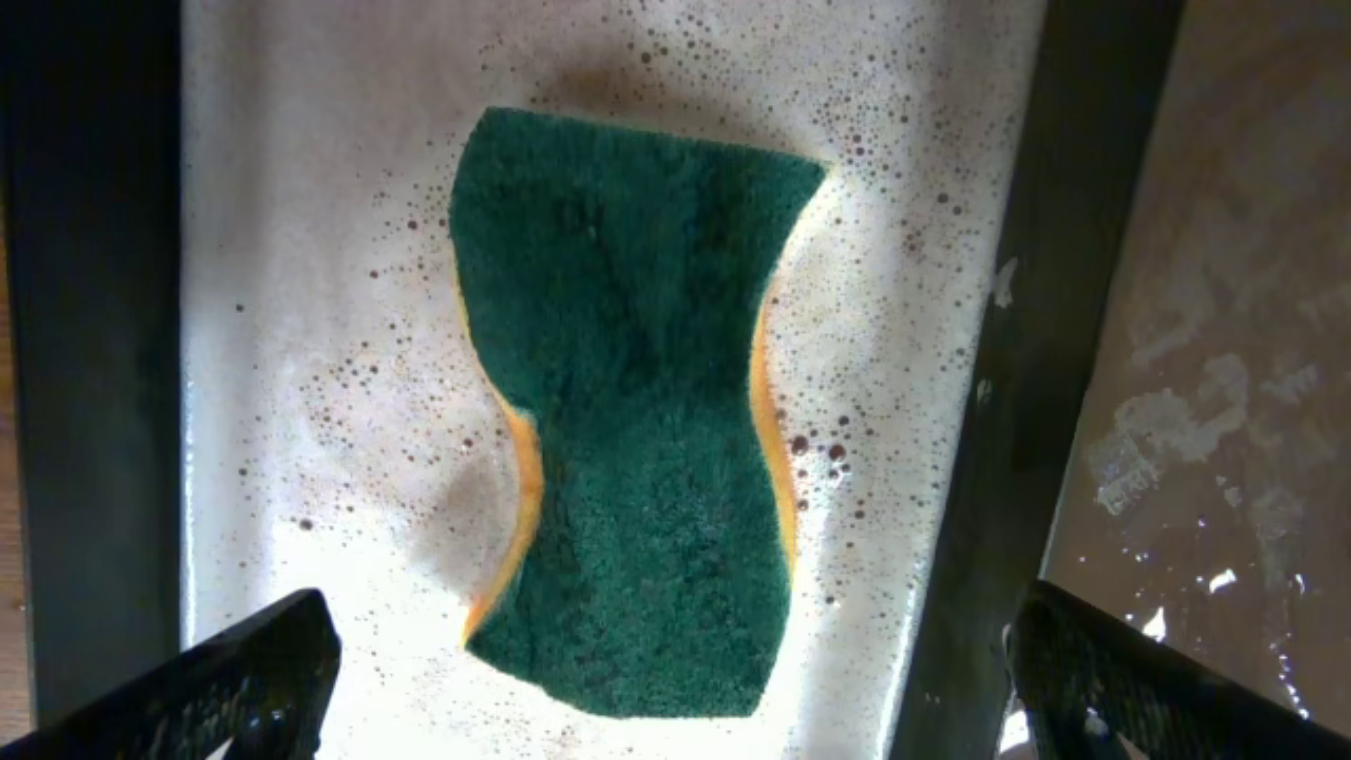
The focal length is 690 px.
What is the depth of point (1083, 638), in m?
0.079
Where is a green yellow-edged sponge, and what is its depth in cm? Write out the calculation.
Location: (632, 412)
Edges: (596, 713), (642, 132)
Apparent span = sqrt((642 - 596)^2 + (713 - 132)^2) = 583 px
Physical span: about 11.1 cm
Depth = focal length * physical span / apparent span = 690 * 11.1 / 583 = 13.1 cm
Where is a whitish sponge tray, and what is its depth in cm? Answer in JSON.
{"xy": [317, 317], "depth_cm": 15.1}
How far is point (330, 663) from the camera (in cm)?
9.5
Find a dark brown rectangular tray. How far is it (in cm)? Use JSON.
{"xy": [1223, 423], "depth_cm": 16.4}
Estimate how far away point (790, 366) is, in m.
0.152
